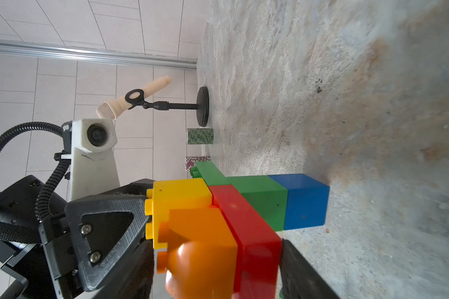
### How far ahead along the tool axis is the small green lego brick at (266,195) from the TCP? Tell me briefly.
1.9 inches.

